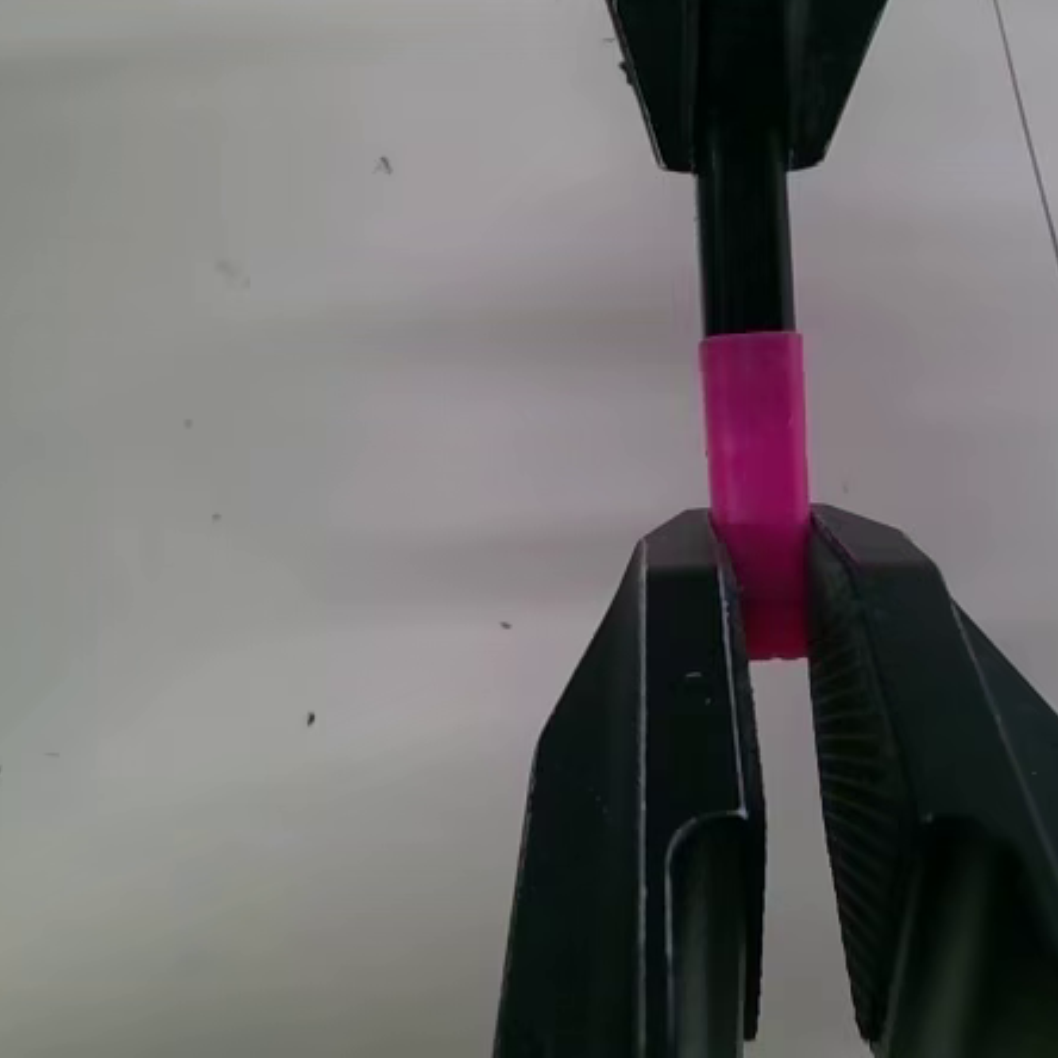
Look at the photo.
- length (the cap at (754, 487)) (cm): 3.2
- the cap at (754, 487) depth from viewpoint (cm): 9.3
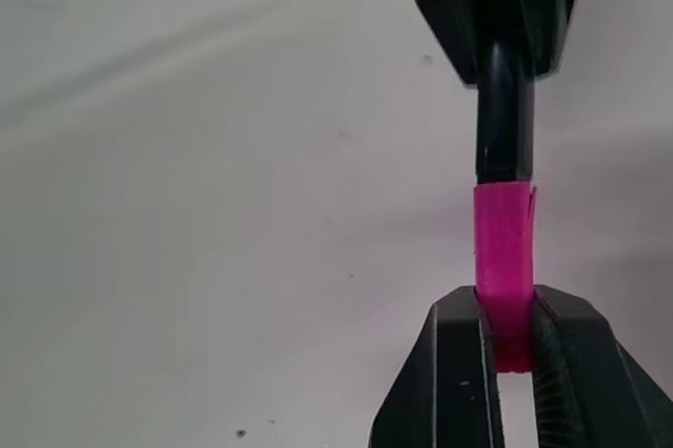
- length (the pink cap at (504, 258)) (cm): 3.2
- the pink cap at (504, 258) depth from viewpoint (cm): 9.3
